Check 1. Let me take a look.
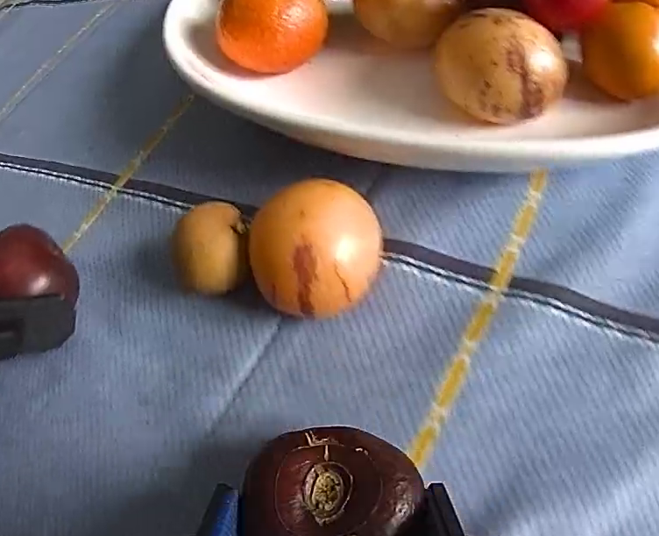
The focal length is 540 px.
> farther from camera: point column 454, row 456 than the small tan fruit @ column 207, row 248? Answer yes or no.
No
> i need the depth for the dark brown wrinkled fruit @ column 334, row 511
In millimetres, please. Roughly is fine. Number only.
106
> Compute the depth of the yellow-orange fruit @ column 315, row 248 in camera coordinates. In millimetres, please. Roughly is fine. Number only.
142
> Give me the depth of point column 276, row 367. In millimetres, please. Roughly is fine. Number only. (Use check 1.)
152
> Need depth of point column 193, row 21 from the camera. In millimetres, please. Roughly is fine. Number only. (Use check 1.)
225
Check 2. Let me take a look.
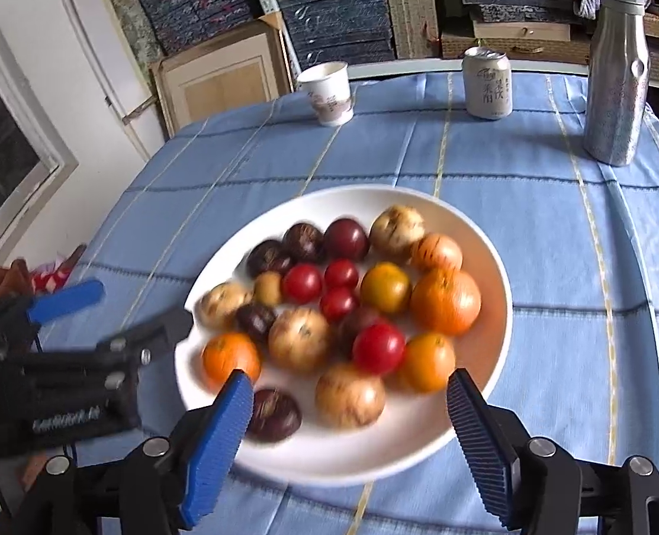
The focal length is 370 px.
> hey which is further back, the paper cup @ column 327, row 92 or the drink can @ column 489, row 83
paper cup
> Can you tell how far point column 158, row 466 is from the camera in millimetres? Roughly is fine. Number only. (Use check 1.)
139
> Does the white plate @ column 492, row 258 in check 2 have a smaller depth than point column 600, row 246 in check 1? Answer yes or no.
No
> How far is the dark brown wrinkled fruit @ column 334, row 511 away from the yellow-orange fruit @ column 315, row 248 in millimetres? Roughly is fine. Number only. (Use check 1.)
67
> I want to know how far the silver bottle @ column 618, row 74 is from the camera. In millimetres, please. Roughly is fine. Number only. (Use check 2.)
244
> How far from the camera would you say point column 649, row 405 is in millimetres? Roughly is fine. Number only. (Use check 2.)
159
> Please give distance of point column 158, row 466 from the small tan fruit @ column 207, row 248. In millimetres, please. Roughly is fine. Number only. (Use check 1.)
64
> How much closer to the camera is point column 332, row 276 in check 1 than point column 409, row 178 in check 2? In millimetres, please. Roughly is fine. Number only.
241
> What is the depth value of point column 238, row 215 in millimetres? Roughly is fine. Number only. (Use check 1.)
163
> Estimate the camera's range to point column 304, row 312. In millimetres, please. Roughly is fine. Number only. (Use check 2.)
257
